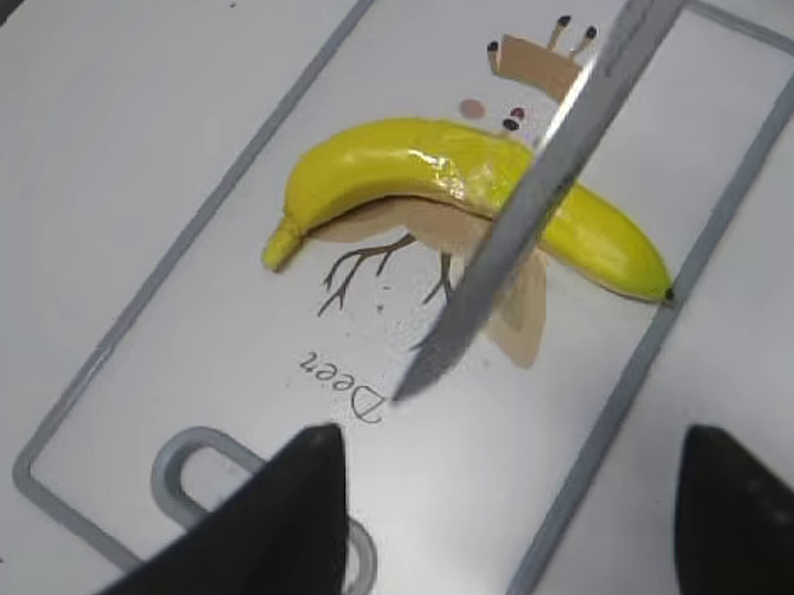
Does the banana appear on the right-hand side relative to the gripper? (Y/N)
N
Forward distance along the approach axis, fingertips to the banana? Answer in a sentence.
It's 256 mm.
